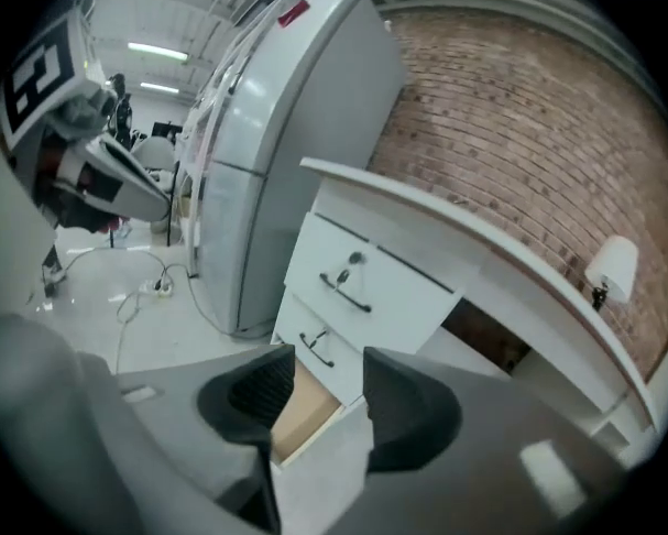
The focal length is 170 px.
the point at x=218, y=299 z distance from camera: 60 centimetres
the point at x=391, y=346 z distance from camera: 26 centimetres
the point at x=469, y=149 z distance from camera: 51 centimetres
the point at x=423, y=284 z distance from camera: 22 centimetres
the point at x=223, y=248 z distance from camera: 51 centimetres
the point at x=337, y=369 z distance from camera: 35 centimetres
